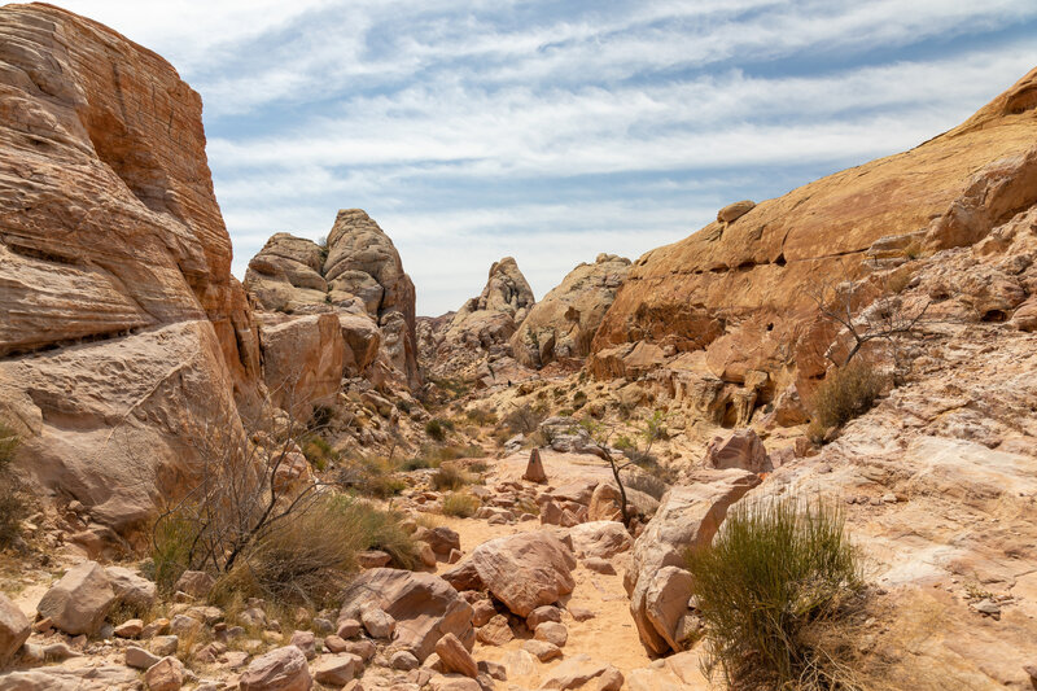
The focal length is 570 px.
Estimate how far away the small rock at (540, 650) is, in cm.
529.1
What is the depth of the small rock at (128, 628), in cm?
359.8
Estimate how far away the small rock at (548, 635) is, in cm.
560.2
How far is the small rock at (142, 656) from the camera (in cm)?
332.2
